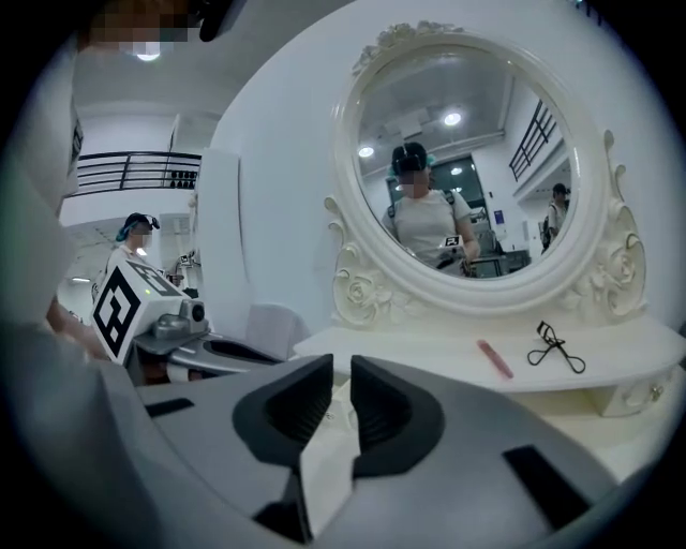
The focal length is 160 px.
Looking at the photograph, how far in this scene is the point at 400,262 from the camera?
27.5 cm

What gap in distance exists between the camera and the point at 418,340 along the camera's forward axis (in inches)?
10.79

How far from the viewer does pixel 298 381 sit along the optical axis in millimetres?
64

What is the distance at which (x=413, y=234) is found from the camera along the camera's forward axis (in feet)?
0.953

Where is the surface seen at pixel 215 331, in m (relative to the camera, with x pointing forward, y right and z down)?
(0.709, -0.699, 0.310)

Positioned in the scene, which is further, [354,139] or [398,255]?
[354,139]

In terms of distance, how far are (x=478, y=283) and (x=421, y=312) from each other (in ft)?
0.360

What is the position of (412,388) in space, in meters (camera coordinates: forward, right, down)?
(0.063, 0.031, 0.054)

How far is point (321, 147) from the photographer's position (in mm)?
412

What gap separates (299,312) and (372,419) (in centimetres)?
53.3

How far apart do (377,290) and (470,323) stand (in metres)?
0.181

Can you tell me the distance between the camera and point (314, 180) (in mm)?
449

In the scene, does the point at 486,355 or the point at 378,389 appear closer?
the point at 378,389

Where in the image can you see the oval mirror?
(471, 161)

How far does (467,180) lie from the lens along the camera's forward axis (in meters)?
0.227

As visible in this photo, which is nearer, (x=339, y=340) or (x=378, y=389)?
(x=378, y=389)

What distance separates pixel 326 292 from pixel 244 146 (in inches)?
45.07

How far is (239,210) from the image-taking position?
2.821 ft
